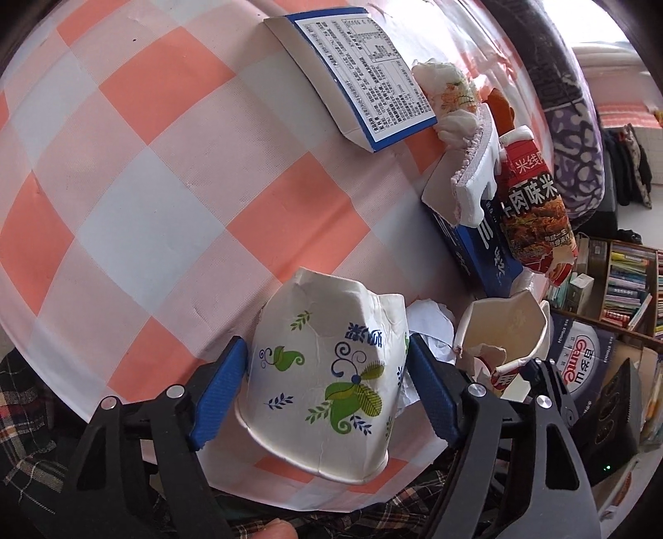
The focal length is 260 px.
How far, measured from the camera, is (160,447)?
4.4 cm

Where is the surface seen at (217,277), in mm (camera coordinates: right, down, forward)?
(-51, 1, 113)

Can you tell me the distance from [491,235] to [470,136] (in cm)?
6.9

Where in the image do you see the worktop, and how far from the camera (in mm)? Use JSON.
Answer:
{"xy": [166, 187], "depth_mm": 94}

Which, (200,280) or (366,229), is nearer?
(200,280)

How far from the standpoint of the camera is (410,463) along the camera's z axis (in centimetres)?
22.5

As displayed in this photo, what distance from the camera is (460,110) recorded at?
12.9 cm

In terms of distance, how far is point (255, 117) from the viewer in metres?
0.104

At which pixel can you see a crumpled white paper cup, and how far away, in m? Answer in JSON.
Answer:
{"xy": [327, 386], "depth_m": 0.089}

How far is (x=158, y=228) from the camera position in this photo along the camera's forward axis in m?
0.096

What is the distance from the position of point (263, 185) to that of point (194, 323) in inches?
2.93

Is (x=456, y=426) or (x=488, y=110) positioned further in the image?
(x=488, y=110)

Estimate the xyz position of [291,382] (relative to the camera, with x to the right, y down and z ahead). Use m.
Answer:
(-0.014, 0.042, 0.092)

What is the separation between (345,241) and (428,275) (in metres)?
0.072

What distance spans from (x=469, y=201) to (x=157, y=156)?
14.5 cm

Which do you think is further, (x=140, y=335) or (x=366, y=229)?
(x=366, y=229)

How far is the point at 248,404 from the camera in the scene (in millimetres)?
98

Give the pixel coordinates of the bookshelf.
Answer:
(622, 286)

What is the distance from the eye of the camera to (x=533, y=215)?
121 mm

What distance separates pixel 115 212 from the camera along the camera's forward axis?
85mm
